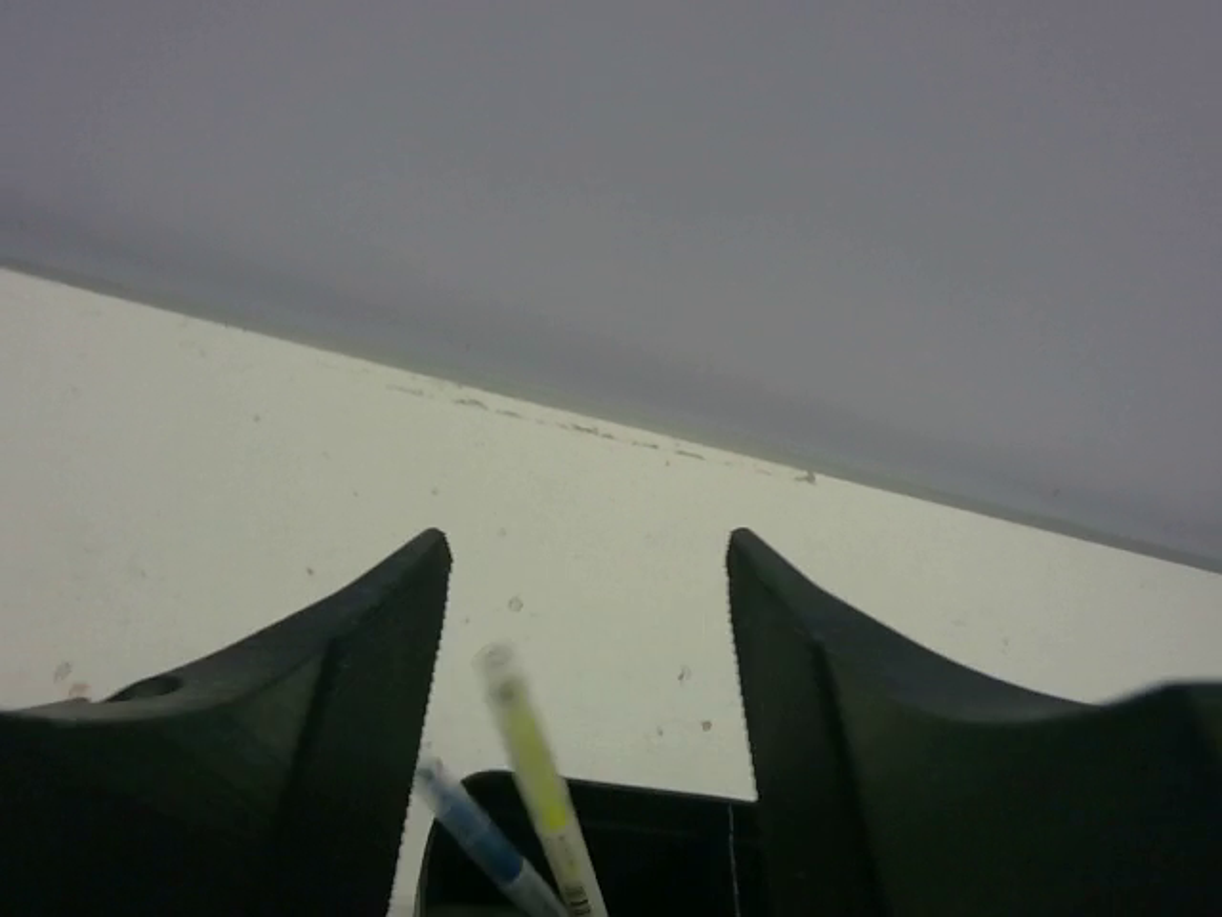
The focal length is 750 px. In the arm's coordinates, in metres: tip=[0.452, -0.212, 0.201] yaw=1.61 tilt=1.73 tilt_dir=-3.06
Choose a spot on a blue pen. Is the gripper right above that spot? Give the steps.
Blue pen: at (447, 797)
Spot straight below the gripper: (495, 805)
Offset right in the picture ≈ -0.014 m
Offset up in the picture ≈ -0.006 m
Picture right, in the arm's axes = (cos(yaw), sin(yaw)) = (cos(1.61), sin(1.61)) = (-0.039, 0.999)
Picture up, in the arm's axes = (-sin(yaw), cos(yaw)) = (-0.999, -0.039)
Move = offset right × picture right + offset up × picture up = -0.014 × (-0.039, 0.999) + (-0.006) × (-0.999, -0.039) = (0.007, -0.014) m
New position = tip + move = (0.452, -0.212) + (0.007, -0.014) = (0.459, -0.226) m
Length of the move = √(0.007² + (-0.014)²) = 0.016 m
Lined up (within 0.02 m)? 0.016 < 0.02, so yes
